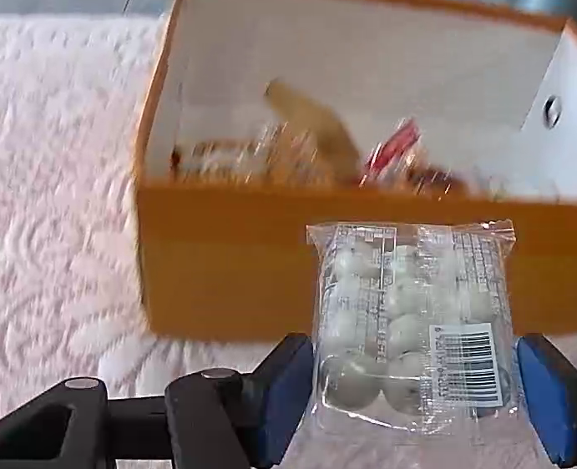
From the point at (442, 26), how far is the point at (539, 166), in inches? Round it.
5
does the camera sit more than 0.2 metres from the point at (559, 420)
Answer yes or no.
no
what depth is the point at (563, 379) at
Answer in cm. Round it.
10
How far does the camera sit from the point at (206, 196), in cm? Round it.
25
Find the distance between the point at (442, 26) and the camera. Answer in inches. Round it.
17
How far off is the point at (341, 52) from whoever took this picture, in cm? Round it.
44
